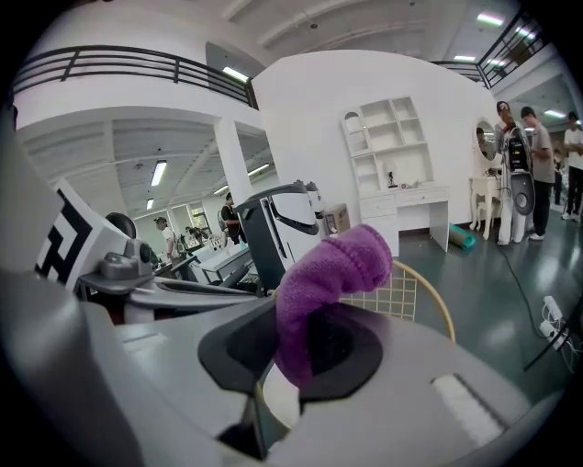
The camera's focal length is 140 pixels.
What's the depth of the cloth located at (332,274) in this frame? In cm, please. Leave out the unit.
7.7
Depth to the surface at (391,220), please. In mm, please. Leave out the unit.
1279
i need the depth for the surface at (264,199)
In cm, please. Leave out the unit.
110.3
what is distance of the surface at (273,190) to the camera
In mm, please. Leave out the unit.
1099
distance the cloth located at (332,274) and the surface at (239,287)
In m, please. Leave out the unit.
0.957
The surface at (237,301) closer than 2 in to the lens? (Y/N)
N
